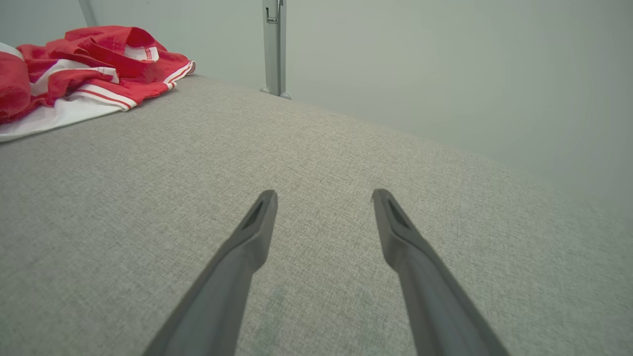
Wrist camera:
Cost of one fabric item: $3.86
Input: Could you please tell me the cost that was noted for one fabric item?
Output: The noted cost is $3.86.
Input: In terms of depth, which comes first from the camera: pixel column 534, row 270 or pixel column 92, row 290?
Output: pixel column 92, row 290
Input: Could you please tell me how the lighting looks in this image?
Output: Soft and even
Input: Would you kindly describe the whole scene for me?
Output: Two dark grey gripper fingers reach in from the bottom edge over a mostly bare, speckled grey surface. A crumpled piece of red and white fabric lies at the upper left. Behind the surface is a pale panel or wall with a grey upright strip.
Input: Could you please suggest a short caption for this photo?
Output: Open gripper over a grey surface
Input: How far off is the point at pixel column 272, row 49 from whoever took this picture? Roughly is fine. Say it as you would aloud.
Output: twenty-six inches
